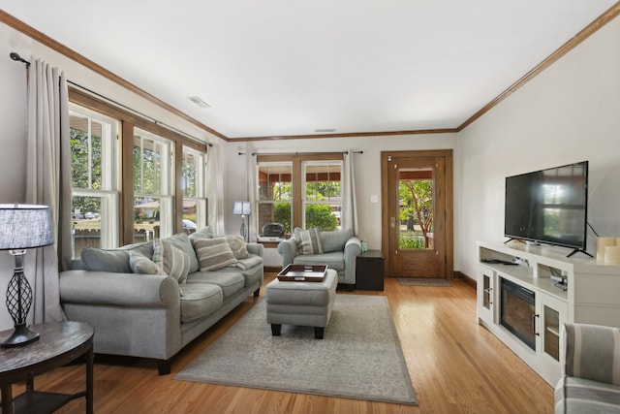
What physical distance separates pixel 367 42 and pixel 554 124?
1827 mm

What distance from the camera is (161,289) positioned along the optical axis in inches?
83.2

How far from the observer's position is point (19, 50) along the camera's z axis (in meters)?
2.16

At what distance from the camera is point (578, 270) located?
5.84 ft

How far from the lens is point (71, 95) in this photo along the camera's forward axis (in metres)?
2.56

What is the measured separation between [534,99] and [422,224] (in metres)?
2.64

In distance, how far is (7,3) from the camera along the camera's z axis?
1.92 m

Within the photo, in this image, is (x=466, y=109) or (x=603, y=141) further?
(x=466, y=109)

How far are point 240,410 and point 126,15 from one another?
8.84ft

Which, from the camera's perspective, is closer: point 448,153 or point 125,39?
point 125,39

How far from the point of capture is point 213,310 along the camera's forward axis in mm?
2664

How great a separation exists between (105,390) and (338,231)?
12.0 ft

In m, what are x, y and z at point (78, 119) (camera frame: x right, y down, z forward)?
(-2.19, -0.83, 2.78)

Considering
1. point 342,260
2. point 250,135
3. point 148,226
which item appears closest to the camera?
point 148,226

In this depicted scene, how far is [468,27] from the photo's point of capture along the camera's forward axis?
2146mm

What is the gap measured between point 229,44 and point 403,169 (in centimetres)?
367

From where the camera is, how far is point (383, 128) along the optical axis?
489 centimetres

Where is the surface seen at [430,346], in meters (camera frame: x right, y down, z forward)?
(1.06, 1.23, 2.58)

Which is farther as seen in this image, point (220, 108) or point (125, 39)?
point (220, 108)

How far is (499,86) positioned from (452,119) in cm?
122

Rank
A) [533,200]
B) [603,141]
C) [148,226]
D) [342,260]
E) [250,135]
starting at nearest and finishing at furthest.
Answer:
1. [603,141]
2. [533,200]
3. [148,226]
4. [342,260]
5. [250,135]

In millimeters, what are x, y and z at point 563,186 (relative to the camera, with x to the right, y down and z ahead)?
(1892, -152, 2189)

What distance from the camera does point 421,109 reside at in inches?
155
